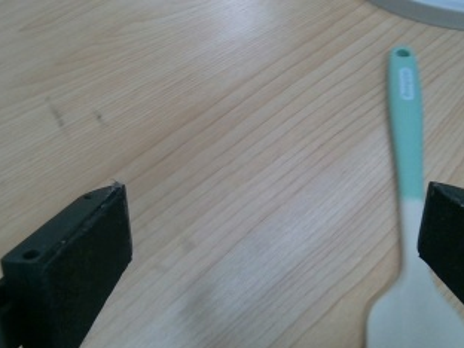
Is the width of the teal handle above 3.5 cm? (yes/no) No.
What depth would a depth sensor at the camera report for the teal handle? 18 cm.
